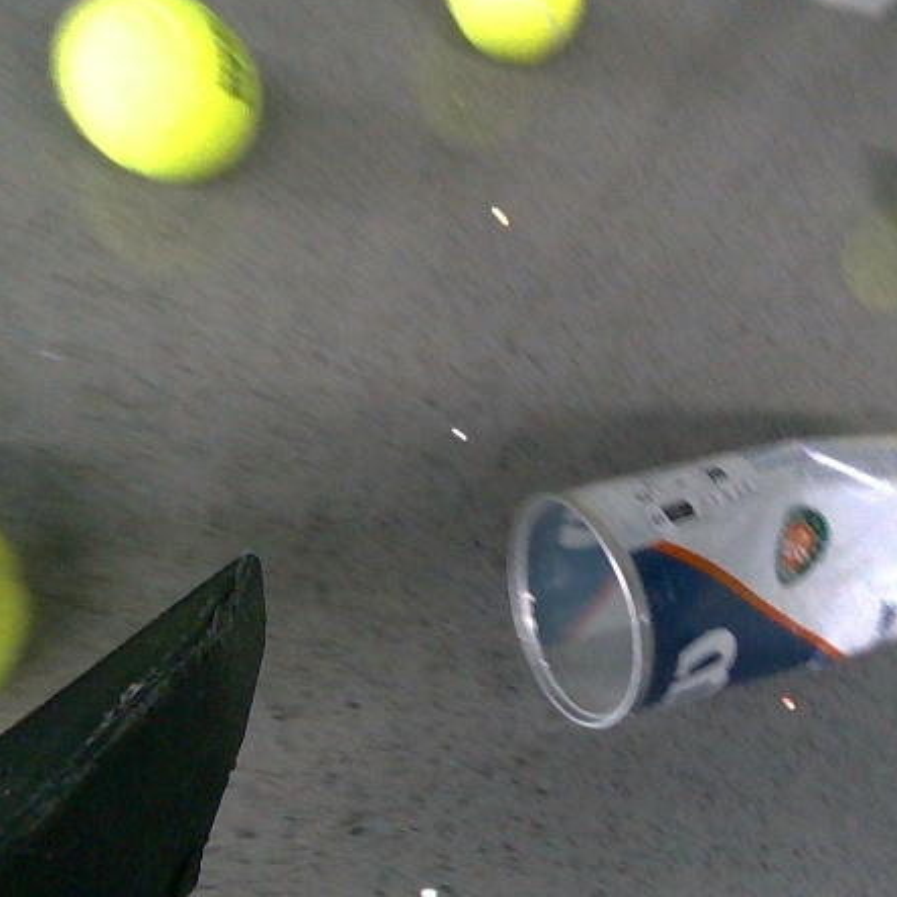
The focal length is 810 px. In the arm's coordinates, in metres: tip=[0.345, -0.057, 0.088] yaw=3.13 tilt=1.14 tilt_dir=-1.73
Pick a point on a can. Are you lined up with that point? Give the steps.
Can: pixel (669, 584)
Spot straight below the gripper: (339, 811)
Error right in the image ≈ 0.076 m
Error up in the image ≈ 0.054 m
Image right, in the arm's axes = (cos(yaw), sin(yaw)) = (cos(3.13), sin(3.13)) = (-1.000, 0.012)
Image up, in the arm's axes = (-sin(yaw), cos(yaw)) = (-0.012, -1.000)
Move = error right × image right + error up × image up = 0.076 × (-1.000, 0.012) + 0.054 × (-0.012, -1.000) = (-0.077, -0.053) m
New position = tip + move = (0.345, -0.057) + (-0.077, -0.053) = (0.268, -0.110) m
Distance to move = √((-0.077)² + (-0.053)²) = 0.093 m
Lined up (within 0.02 m)? 0.093 ≥ 0.02, so no
